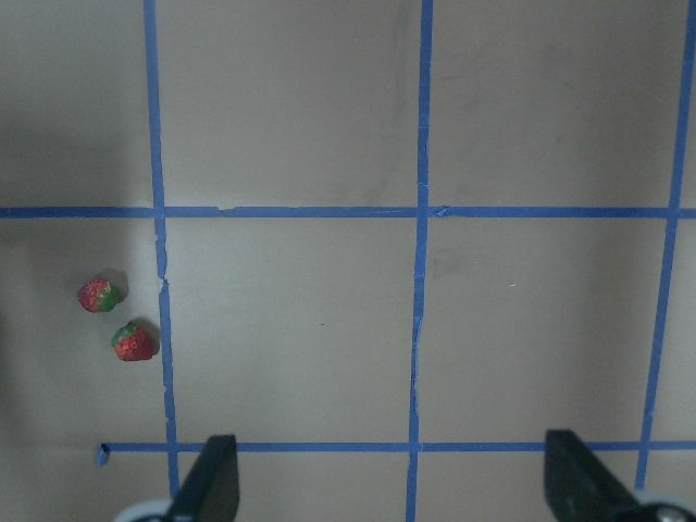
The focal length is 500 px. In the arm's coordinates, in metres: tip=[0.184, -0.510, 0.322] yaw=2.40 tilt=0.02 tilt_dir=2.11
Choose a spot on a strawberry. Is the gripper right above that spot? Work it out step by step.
Strawberry: pixel (132, 343)
Spot straight below the gripper: (360, 287)
Offset right in the picture ~ -0.210 m
Offset up in the picture ~ -0.043 m
Picture right, in the arm's axes = (cos(yaw), sin(yaw)) = (cos(2.40), sin(2.40)) = (-0.737, 0.675)
Picture up, in the arm's axes = (-sin(yaw), cos(yaw)) = (-0.675, -0.737)
Move = offset right * picture right + offset up * picture up = -0.210 * (-0.737, 0.675) + (-0.043) * (-0.675, -0.737) = (0.184, -0.110) m
Target = tip + move = (0.184, -0.510) + (0.184, -0.110) = (0.368, -0.620) m
Length of the move = sqrt(0.184**2 + (-0.110)**2) = 0.214 m
Lined up (within 0.02 m)? 0.214 >= 0.02, so no
